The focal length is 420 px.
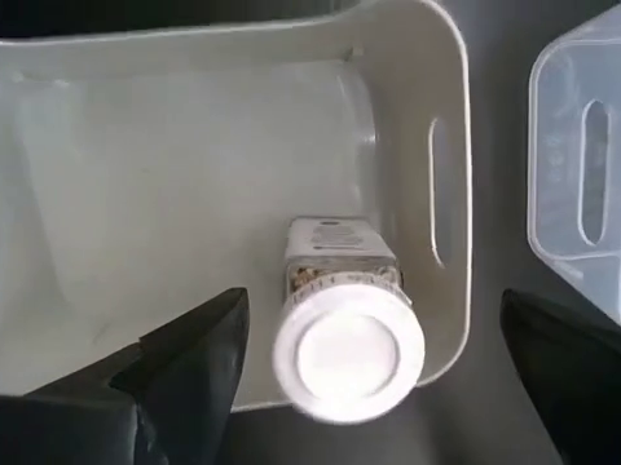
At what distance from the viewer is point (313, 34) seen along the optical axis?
172 millimetres

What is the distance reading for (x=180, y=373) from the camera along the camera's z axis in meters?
0.074

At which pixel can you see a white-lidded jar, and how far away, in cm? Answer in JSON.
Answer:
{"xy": [347, 341], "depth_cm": 11.3}

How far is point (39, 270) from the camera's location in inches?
8.30

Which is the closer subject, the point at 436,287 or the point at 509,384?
the point at 436,287

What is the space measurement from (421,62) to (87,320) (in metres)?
0.201

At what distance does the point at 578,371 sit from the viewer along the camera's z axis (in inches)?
2.99

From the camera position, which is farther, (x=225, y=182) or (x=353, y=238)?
(x=225, y=182)

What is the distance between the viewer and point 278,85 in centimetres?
20.0

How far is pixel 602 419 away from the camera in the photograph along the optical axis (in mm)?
71

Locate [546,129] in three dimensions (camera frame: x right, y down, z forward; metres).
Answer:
(0.124, -0.054, 0.212)

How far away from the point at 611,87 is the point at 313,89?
15.5 cm

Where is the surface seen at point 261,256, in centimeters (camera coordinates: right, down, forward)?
(-2.5, 1.3, 22.2)

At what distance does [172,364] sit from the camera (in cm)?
7.1

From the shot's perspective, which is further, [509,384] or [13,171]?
[509,384]

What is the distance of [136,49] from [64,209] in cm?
8.5

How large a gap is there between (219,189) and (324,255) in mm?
91

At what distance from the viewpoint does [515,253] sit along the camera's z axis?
0.231m
